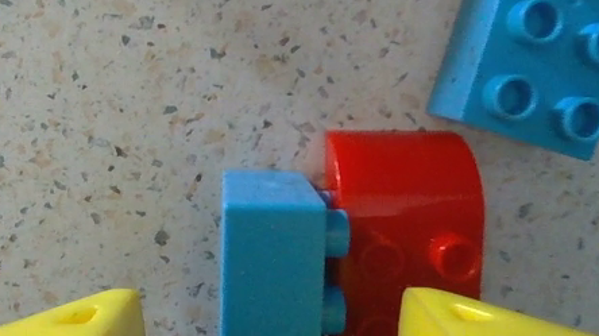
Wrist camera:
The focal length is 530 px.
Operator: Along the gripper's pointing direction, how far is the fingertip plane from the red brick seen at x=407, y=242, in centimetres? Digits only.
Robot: 1.9
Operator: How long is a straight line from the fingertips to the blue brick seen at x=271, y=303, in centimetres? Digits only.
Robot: 0.4
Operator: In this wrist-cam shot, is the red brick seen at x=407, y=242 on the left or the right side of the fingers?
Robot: right
